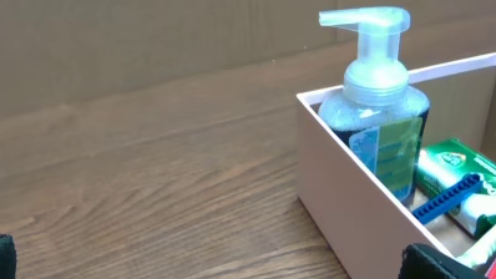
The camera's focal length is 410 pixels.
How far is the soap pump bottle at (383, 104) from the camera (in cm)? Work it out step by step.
Actual span ≈ 7.6 cm
Endpoints: (322, 104), (429, 105)
Span in the image = sqrt((429 - 322)^2 + (105 - 104)^2) = 107 px
Distance from the camera = focal length * actual span / span in the image = 410 * 7.6 / 107 = 29.1 cm
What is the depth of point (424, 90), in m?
0.337
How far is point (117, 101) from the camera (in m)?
0.593
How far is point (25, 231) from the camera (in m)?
0.372
